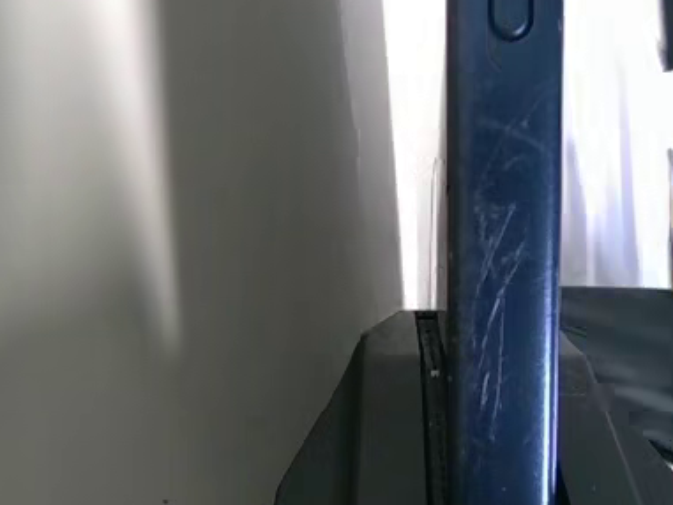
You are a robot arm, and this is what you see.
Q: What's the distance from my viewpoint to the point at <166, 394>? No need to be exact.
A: 8 centimetres.
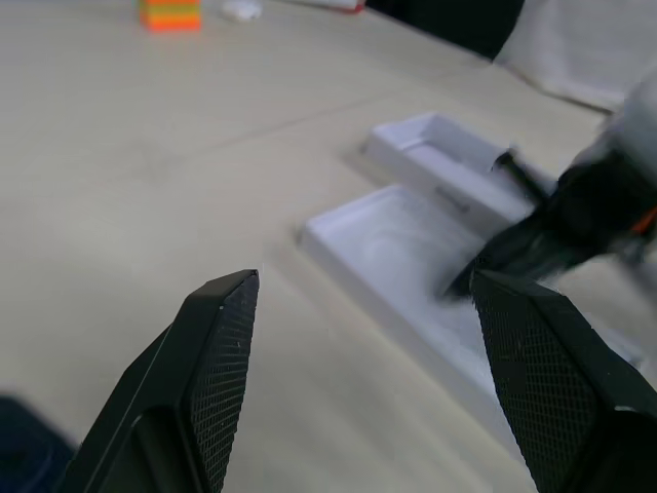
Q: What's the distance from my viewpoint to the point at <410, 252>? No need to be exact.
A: 25 centimetres.
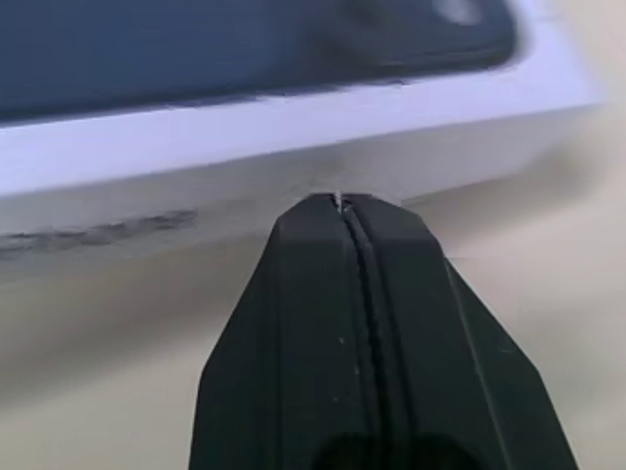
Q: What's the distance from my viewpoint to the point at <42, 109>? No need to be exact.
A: 8 centimetres.
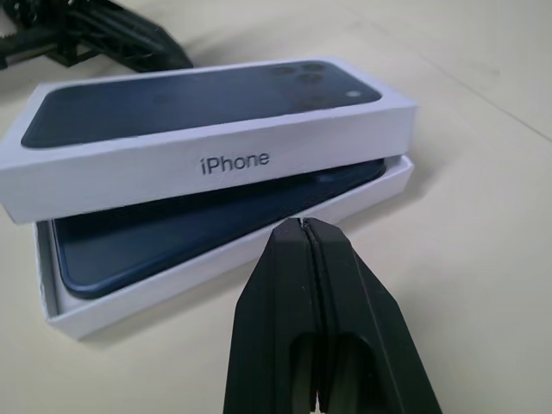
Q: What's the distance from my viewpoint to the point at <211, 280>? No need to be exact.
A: 13 centimetres.
